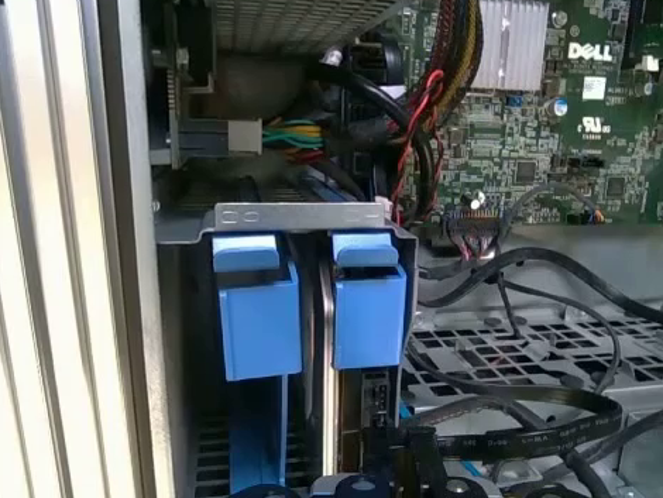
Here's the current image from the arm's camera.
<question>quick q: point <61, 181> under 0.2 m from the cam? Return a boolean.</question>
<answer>false</answer>
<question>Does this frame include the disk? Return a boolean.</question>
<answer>true</answer>
